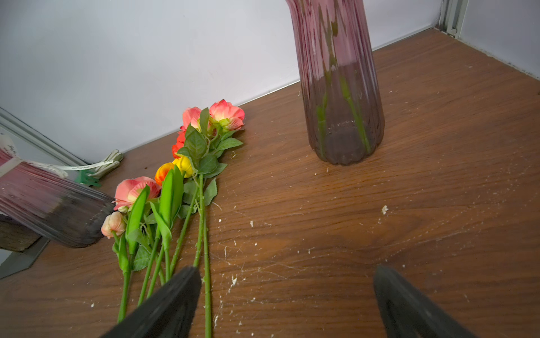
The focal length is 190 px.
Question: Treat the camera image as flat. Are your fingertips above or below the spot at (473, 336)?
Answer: Above.

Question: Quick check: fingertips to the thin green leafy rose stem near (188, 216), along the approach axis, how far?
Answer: ~18.5 centimeters.

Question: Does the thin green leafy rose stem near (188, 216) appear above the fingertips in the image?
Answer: Yes.

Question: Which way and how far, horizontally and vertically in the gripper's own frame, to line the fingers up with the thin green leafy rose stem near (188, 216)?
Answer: 14.6 centimeters left, 11.8 centimeters down.

